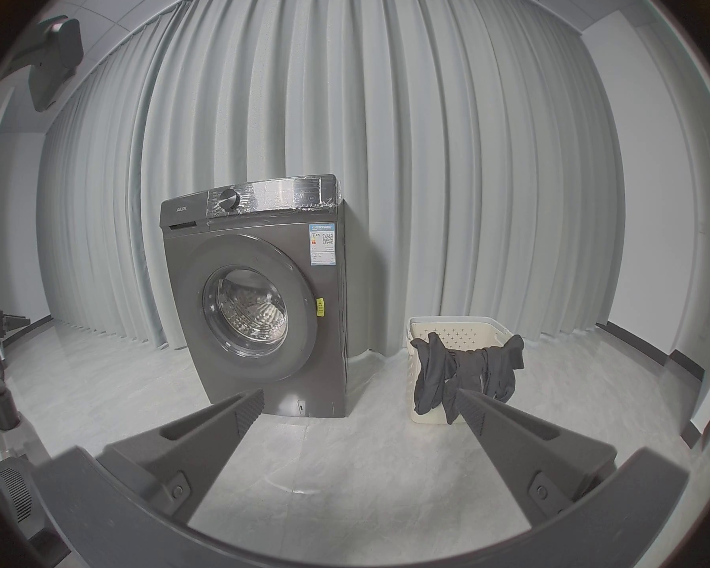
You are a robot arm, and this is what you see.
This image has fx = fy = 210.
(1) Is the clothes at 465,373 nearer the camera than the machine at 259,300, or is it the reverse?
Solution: the clothes
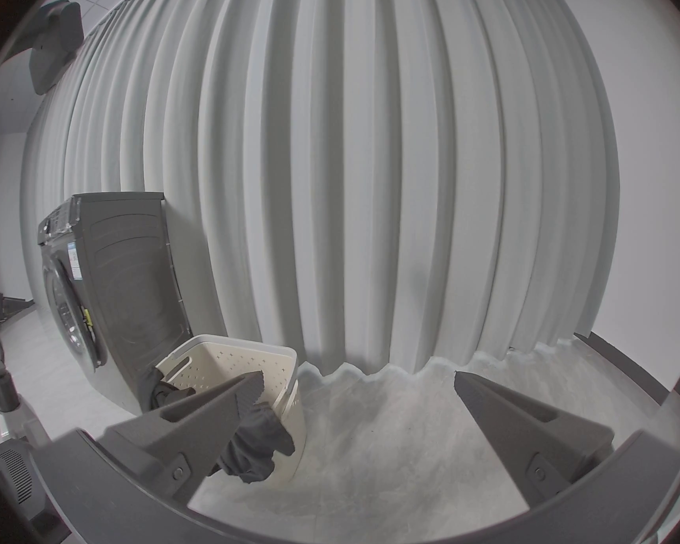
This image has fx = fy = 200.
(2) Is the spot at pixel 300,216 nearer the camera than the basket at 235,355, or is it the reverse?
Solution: the basket at 235,355
